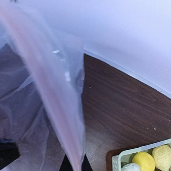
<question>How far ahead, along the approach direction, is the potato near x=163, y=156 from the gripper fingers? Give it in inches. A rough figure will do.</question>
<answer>3</answer>
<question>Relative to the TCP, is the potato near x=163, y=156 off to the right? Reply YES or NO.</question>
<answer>YES.</answer>
